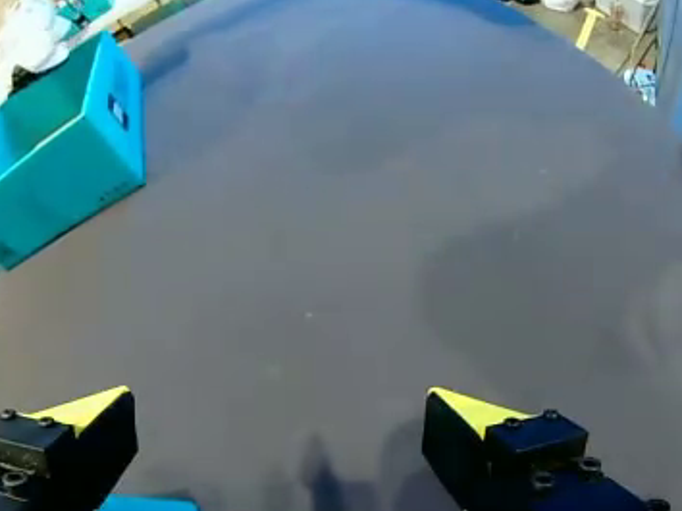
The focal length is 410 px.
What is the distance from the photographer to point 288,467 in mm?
286

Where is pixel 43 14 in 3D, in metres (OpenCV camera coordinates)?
(-0.424, -0.358, 0.400)

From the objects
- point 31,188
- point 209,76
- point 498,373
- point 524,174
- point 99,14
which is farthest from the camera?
point 99,14

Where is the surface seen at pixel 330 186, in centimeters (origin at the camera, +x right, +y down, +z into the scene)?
(-1.1, -7.3, 42.6)

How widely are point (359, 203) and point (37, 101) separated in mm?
721

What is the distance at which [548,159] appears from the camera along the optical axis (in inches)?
15.02

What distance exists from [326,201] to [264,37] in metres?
0.43

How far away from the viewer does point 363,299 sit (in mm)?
351

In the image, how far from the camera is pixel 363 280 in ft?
1.18

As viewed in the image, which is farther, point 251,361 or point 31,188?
point 31,188

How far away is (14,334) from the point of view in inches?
16.57

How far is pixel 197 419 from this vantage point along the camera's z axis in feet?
1.05

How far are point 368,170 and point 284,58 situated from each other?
0.985ft

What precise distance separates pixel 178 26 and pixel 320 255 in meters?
0.79

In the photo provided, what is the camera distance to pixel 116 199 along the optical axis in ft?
1.64

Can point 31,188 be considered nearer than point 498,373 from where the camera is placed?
No

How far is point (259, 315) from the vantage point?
0.36 meters

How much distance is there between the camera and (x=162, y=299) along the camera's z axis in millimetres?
397

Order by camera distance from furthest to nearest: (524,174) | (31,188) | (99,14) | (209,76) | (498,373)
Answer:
1. (99,14)
2. (209,76)
3. (31,188)
4. (524,174)
5. (498,373)

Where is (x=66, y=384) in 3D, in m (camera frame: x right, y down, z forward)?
(-0.301, 0.150, 0.364)

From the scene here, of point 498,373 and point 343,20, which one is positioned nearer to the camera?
point 498,373

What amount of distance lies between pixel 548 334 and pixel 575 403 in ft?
0.20

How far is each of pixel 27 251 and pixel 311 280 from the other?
464 mm
